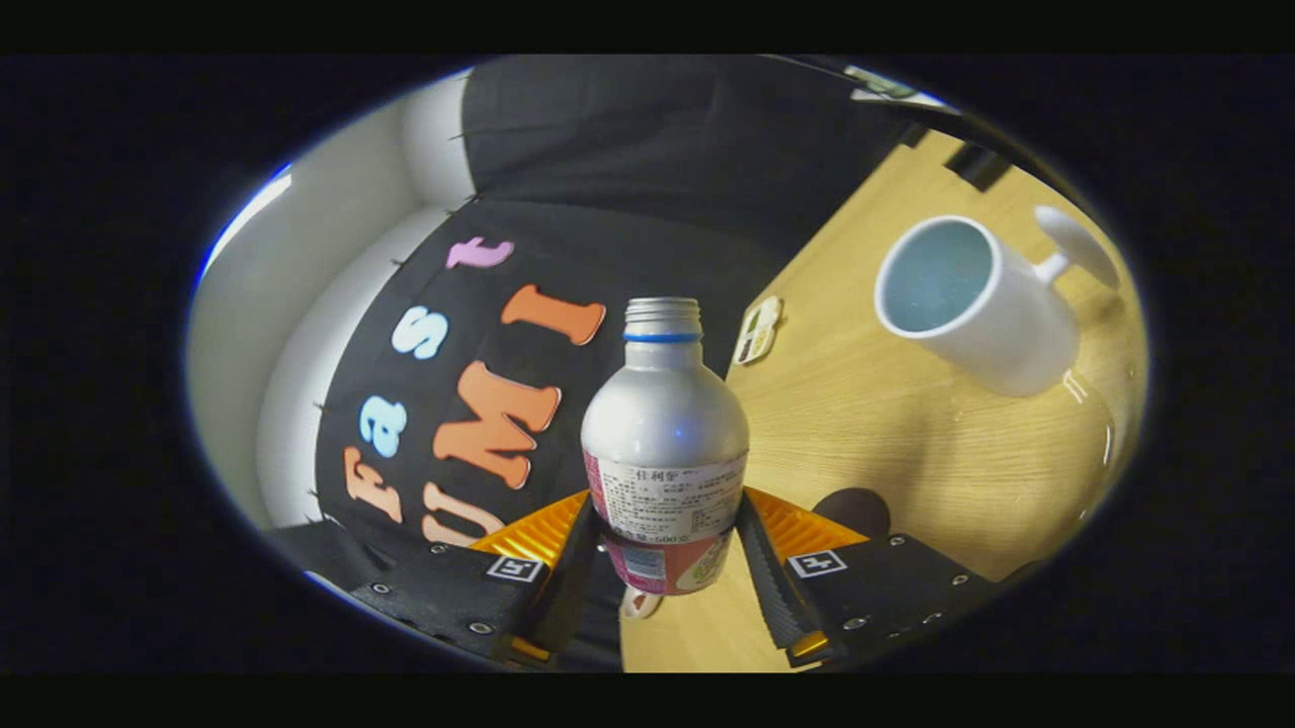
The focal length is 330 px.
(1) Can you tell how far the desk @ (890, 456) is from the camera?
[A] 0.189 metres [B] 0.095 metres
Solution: [A] 0.189 metres
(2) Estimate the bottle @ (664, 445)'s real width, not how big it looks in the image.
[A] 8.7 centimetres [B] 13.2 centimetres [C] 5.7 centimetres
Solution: [C] 5.7 centimetres
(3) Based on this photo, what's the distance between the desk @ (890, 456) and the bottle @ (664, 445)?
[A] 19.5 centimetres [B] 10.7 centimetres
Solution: [A] 19.5 centimetres
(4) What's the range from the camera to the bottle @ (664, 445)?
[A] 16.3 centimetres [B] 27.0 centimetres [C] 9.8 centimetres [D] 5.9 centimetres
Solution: [C] 9.8 centimetres
